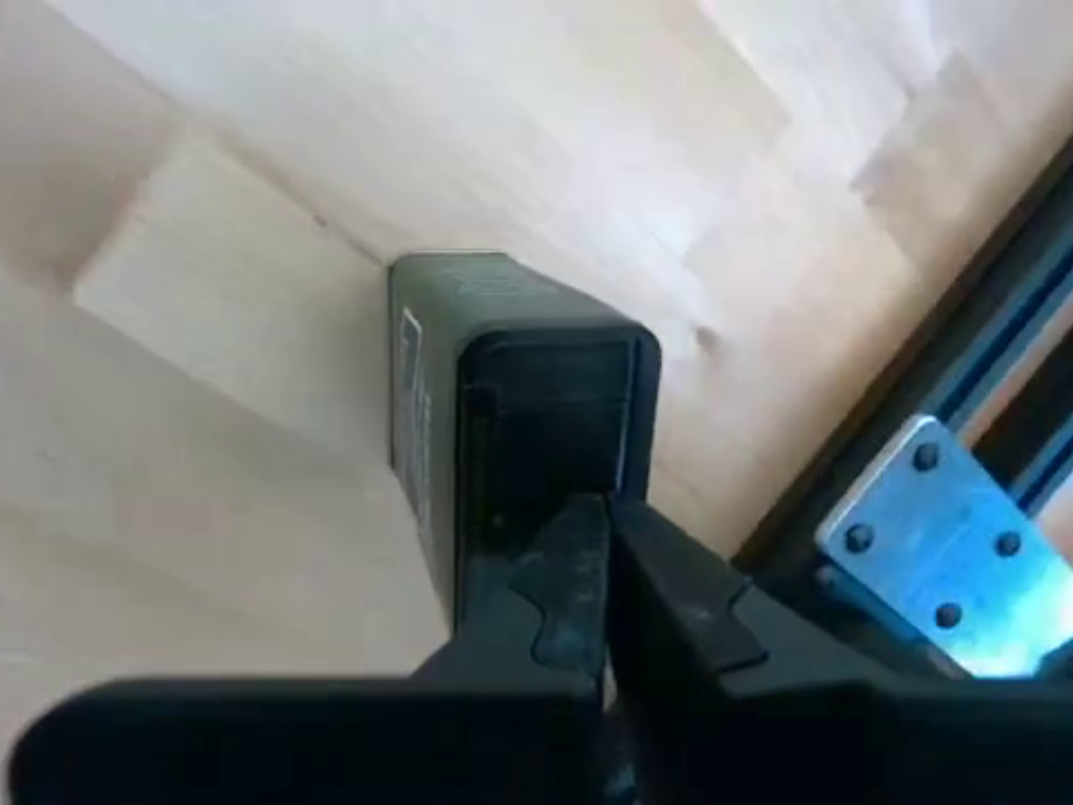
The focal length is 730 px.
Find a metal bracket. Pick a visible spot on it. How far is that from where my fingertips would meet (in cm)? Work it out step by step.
Where the fingertips would meet: pixel (612, 527), depth ≈ 10.9 cm
Metal bracket: pixel (928, 535), depth ≈ 19.4 cm
Ahead = object depth − fingertip depth = 19.4 − 10.9 = 8.5 cm
Right of the fingertips ≈ 9.4 cm
Down from the fingertips ≈ 1.7 cm
Straight-line distance = √(ahead² + right² + down²) = √(8.5² + 9.4² + 1.7²) = 12.8 cm
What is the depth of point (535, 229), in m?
0.18
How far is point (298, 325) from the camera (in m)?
0.17
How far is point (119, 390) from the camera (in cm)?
16.0
